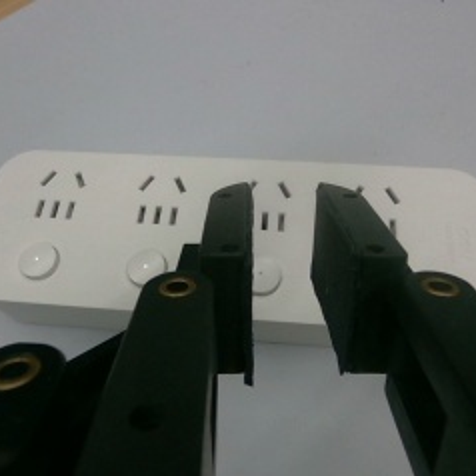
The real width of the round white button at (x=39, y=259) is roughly 0.014 m.
